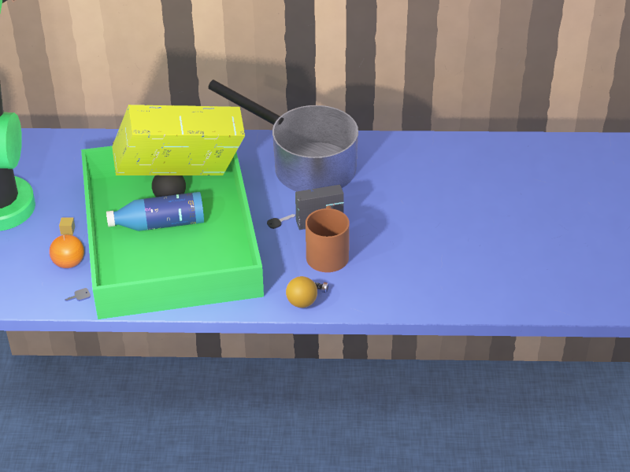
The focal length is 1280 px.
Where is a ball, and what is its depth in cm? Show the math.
Location: (302, 292)
Edge pixels: (301, 276), (301, 307)
Span in the image = 307 - 276 = 31 px
Actual span ≈ 5.4 cm
Distance = focal length * actual span / span in the image = 1280 * 5.4 / 31 = 223.0 cm
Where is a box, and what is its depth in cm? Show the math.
Location: (177, 140)
Edge pixels: (115, 140), (242, 140)
Span in the image = 242 - 115 = 127 px
Actual span ≈ 23.9 cm
Distance = focal length * actual span / span in the image = 1280 * 23.9 / 127 = 240.9 cm
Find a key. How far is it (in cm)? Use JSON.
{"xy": [278, 222], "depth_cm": 247.5}
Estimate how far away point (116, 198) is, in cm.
253.2
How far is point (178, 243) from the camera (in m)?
2.434
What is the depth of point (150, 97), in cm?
290.2
